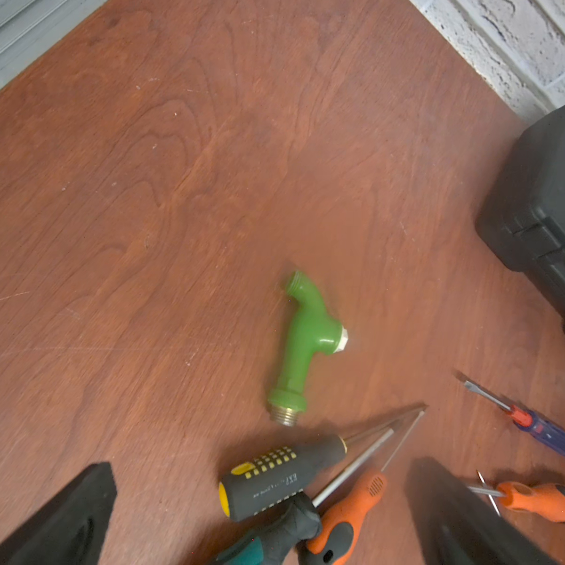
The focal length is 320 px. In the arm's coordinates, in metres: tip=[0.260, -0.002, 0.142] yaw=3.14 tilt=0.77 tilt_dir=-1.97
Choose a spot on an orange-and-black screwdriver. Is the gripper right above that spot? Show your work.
Orange-and-black screwdriver: pixel (564, 504)
Going straight down, the gripper lands at: (196, 410)
Error right in the picture ≈ 0.339 m
Error up in the picture ≈ -0.092 m
Picture right, in the arm's axes = (cos(yaw), sin(yaw)) = (cos(3.14), sin(3.14)) = (-1.000, 0.002)
Picture up, in the arm's axes = (-sin(yaw), cos(yaw)) = (-0.002, -1.000)
Move = error right × picture right + error up × picture up = 0.339 × (-1.000, 0.002) + (-0.092) × (-0.002, -1.000) = (-0.339, 0.093) m
New position = tip + move = (0.260, -0.002) + (-0.339, 0.093) = (-0.079, 0.091) m
Length of the move = √((-0.339)² + 0.093²) = 0.352 m
Lined up (within 0.02 m)? 0.352 ≥ 0.02, so no
